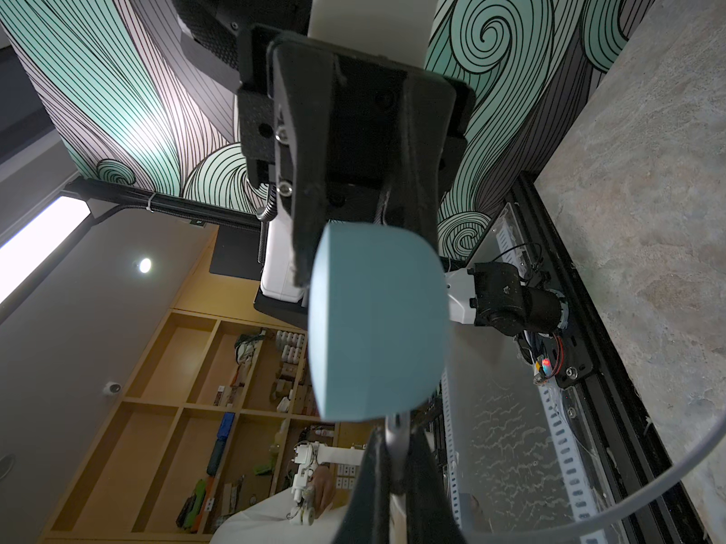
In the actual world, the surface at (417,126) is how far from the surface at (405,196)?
26 mm.

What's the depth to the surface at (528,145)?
579 mm.

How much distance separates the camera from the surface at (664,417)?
284 mm.

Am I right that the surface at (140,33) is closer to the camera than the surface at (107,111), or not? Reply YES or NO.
YES.

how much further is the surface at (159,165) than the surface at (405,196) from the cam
556 mm.

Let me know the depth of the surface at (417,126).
106 mm.

